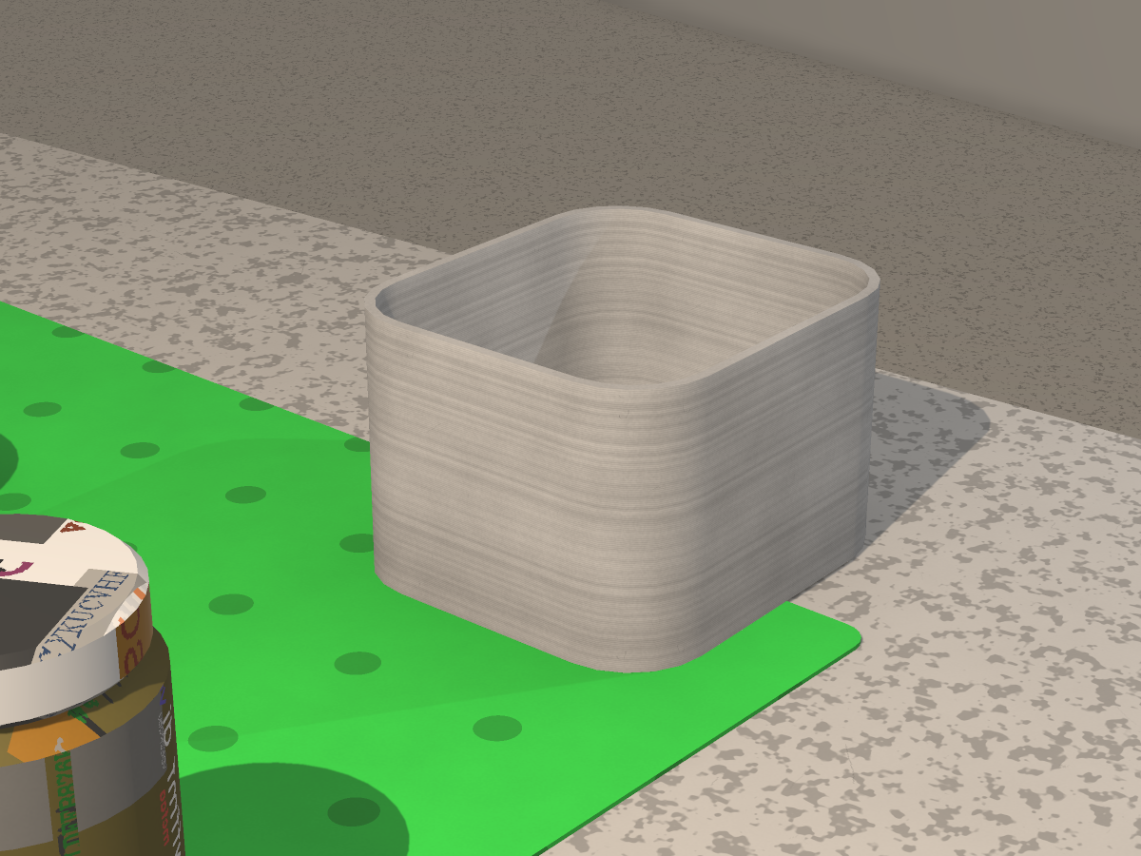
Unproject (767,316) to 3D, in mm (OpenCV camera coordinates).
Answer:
(61, -35, 719)

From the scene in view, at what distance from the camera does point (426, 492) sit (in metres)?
0.657

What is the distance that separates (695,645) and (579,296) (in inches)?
5.90

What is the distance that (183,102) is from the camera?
12.392ft

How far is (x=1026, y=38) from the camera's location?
3654 millimetres

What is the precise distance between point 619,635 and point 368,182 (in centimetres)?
280.5

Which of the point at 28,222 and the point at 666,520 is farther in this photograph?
the point at 28,222

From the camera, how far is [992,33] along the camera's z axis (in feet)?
12.157

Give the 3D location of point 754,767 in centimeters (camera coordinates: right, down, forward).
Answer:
(4.7, 8.7, 59.4)

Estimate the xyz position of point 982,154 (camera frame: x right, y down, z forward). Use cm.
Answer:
(62.6, -41.5, 351.5)

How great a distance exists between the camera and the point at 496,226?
3203mm

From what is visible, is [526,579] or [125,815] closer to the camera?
[125,815]

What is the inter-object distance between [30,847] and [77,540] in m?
0.063

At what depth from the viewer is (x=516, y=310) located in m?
0.723

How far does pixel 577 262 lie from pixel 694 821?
22.8 cm

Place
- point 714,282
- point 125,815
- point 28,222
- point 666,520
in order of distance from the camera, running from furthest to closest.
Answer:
point 28,222 > point 714,282 > point 666,520 > point 125,815

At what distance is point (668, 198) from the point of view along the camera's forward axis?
10.890ft

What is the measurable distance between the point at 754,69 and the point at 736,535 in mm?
3394

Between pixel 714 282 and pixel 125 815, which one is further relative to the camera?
pixel 714 282

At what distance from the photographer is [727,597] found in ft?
2.123

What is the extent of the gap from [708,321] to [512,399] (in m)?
0.129

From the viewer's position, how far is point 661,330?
749 millimetres

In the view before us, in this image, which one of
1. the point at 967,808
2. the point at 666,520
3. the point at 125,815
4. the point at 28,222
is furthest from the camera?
the point at 28,222
